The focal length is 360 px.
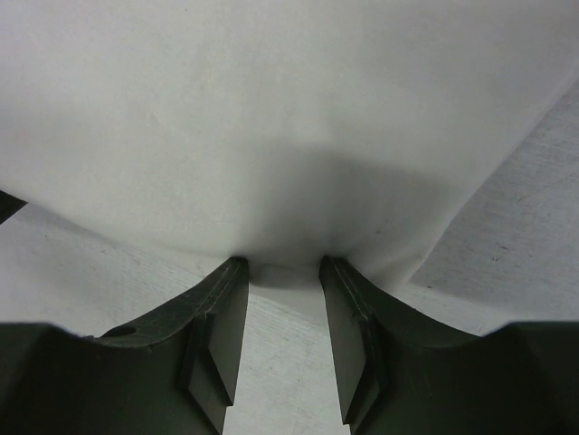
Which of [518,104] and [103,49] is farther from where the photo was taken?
[103,49]

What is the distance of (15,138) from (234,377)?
0.142 metres

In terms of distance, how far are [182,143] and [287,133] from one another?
0.145 feet

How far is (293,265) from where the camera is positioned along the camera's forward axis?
0.158m

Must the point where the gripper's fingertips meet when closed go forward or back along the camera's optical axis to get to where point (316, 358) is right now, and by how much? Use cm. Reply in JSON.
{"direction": "forward", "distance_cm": 4.4}

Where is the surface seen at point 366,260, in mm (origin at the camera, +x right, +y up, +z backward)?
(32, -18, -146)

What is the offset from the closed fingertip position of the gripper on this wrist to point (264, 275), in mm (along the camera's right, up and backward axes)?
(-8, -9, -16)

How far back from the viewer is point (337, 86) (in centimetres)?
11.7

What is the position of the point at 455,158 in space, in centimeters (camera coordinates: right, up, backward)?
(5.8, 2.0, -12.2)

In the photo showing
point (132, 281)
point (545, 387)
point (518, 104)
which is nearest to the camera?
point (545, 387)

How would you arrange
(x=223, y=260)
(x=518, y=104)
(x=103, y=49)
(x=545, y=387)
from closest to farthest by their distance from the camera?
(x=545, y=387), (x=518, y=104), (x=103, y=49), (x=223, y=260)

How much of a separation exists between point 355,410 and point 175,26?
133 millimetres

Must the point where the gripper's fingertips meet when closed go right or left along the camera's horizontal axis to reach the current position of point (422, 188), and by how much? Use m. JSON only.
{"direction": "right", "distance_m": 0.052}

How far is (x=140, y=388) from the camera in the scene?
0.052m

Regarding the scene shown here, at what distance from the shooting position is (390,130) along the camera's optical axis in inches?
4.74

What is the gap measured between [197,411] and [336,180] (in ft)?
0.288

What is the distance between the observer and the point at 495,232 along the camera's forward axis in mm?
128

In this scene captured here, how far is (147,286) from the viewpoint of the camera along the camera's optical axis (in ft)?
0.701

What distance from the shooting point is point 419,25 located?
10.4 centimetres

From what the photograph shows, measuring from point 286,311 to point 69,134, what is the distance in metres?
0.130

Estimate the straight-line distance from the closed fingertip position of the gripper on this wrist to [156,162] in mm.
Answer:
66

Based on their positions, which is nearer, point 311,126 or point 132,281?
point 311,126

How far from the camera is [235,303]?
119mm

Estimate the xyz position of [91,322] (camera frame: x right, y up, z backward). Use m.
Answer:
(-0.142, -0.077, -0.256)

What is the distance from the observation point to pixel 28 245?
0.236m

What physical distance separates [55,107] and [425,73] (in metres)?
0.145
